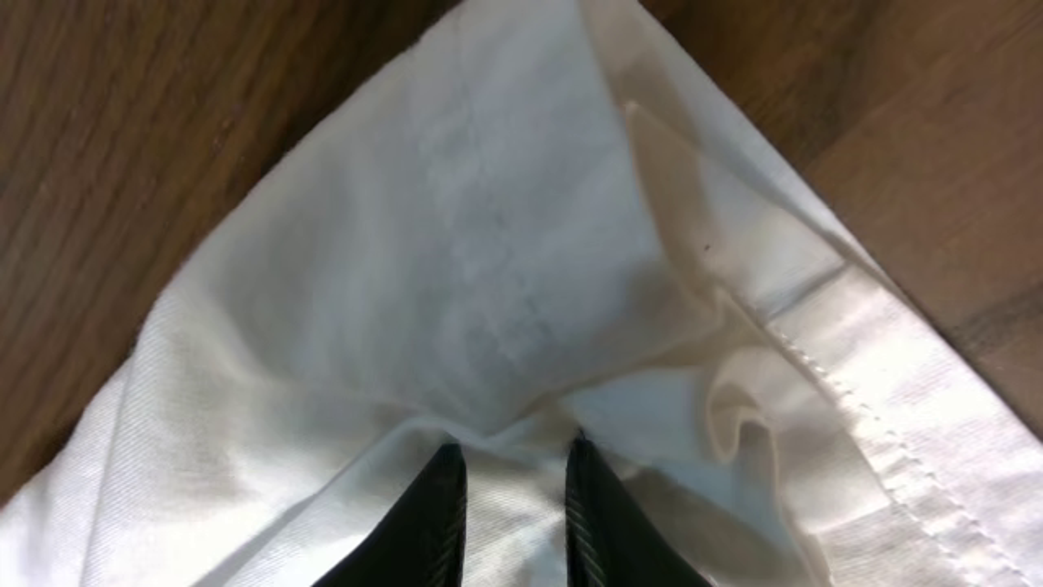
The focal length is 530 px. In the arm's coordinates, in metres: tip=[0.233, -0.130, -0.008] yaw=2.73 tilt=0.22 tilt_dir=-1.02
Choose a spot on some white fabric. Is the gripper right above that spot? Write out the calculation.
White fabric: at (523, 263)
Going straight down, the gripper lands at: (515, 484)
Offset right in the picture ≈ 0.002 m
Offset up in the picture ≈ 0.041 m
Picture right, in the arm's axes = (cos(yaw), sin(yaw)) = (cos(2.73), sin(2.73)) = (-0.916, 0.400)
Picture up, in the arm's axes = (-sin(yaw), cos(yaw)) = (-0.400, -0.916)
Move = offset right × picture right + offset up × picture up = 0.002 × (-0.916, 0.400) + 0.041 × (-0.400, -0.916) = (-0.018, -0.037) m
Target = tip + move = (0.233, -0.130) + (-0.018, -0.037) = (0.215, -0.167) m
Distance to move = √((-0.018)² + (-0.037)²) = 0.041 m
Lined up (within 0.02 m)? 0.041 ≥ 0.02, so no
